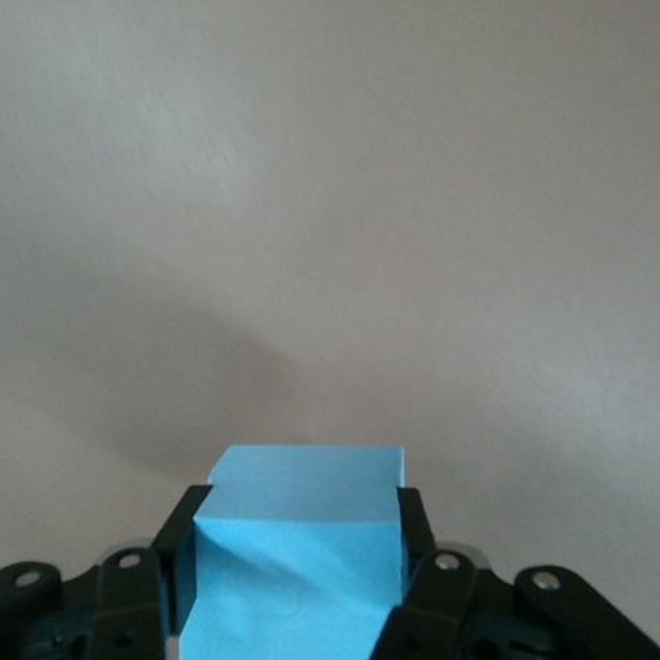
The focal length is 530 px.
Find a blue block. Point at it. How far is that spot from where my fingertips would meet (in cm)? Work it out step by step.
Where the fingertips would meet: pixel (302, 537), depth ≈ 16.4 cm
Blue block: pixel (299, 528), depth ≈ 12.7 cm
Forward = object depth - fingertip depth = 12.7 - 16.4 = -3.7 cm
Right of the fingertips ≈ 0.2 cm
Down from the fingertips ≈ -1.6 cm
Total distance = √(forward² + right² + down²) = √((-3.7)² + 0.2² + (-1.6)²) = 4.0 cm
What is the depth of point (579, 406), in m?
0.273
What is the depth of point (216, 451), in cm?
27.1
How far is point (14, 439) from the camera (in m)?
0.268
